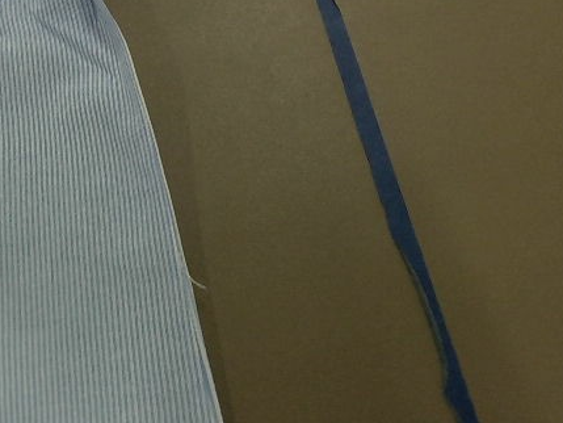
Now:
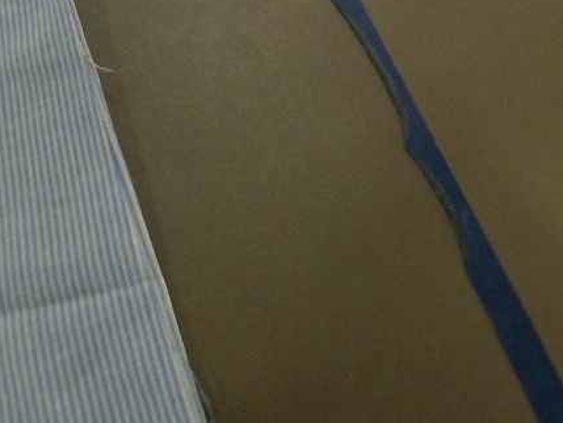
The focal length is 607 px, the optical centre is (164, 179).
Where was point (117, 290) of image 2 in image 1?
out of view
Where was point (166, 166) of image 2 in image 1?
[244, 377]
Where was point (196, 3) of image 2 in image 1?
[277, 219]
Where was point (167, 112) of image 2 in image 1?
[247, 325]
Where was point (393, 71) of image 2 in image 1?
[441, 315]
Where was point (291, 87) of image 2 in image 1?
[354, 317]
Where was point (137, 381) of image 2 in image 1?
out of view
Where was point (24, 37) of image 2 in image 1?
[129, 235]
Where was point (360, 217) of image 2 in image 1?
out of view
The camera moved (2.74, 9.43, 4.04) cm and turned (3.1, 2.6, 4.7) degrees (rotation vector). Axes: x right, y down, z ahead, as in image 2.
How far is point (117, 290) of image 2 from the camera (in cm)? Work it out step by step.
Same point in image 1: out of view, so can't triangulate
Depth: about 18.2 cm
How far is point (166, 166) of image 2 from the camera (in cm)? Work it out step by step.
Same point in image 1: (244, 377)
Lens distortion: small
With the camera's turn undone = (244, 377) rotated by (-3.1, -2.6, -4.7) degrees = (235, 407)
Shift in y = 407 - 166 = 241 px
Pixels from centre = 407 - 179 = 228 px
Depth = (focal length * move down - pixels from centre * move ahead) / shift = (607 * 9.43 - 228 * 4.04) / 241 = (5724.01 - 921.12) / 241 = 4802.89 / 241 = 19.9 cm
